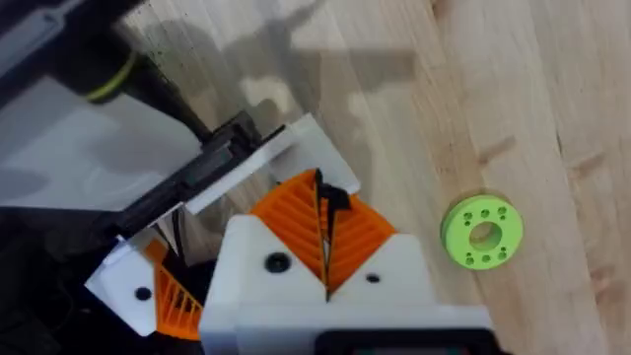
[INFO] the green disc at (483, 225) span across: 3.4in
[INFO] the green disc at (483, 225) distance to camera: 16.6in
